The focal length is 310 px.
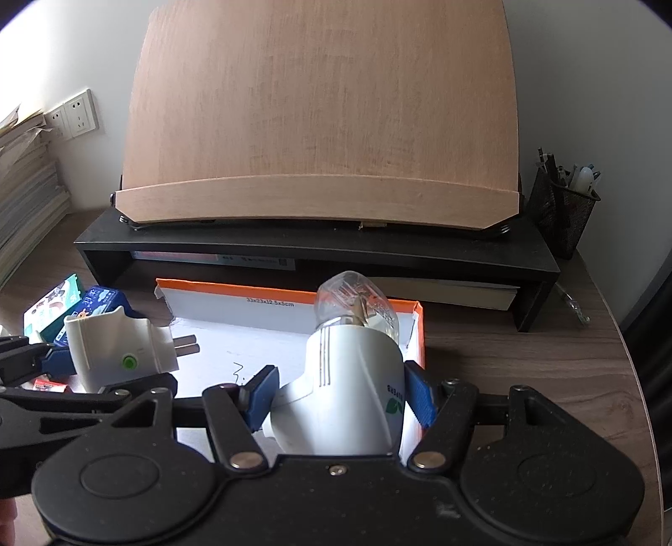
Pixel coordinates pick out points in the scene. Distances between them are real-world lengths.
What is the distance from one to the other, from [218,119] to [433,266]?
22.6 cm

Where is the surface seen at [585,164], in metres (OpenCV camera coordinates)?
(0.354, -0.185, 0.312)

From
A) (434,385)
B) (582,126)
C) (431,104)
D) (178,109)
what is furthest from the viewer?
(582,126)

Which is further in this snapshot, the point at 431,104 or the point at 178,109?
the point at 178,109

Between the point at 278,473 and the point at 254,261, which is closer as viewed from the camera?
the point at 278,473

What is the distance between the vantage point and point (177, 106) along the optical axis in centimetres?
23.6

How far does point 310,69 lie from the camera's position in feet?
0.713

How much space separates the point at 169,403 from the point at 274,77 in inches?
10.39

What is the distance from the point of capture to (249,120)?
0.235 metres

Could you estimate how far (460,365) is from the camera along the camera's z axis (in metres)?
0.240

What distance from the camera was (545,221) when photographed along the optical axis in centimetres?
32.3

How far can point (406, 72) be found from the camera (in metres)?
0.209

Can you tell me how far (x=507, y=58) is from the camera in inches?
7.47

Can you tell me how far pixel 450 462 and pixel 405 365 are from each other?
0.236 feet

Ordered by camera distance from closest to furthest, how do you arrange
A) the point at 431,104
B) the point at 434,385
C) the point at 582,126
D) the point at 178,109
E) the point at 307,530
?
the point at 307,530
the point at 434,385
the point at 431,104
the point at 178,109
the point at 582,126

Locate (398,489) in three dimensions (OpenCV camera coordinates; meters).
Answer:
(0.011, 0.036, 0.049)

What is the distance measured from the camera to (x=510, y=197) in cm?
21.3

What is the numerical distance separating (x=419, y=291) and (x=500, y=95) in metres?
0.195

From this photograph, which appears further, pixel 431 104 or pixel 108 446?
pixel 431 104

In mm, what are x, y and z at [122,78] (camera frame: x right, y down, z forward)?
(-336, -339, 313)

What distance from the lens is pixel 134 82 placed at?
231 mm

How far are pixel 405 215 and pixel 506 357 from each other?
150 millimetres

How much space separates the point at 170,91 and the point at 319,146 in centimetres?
17.4
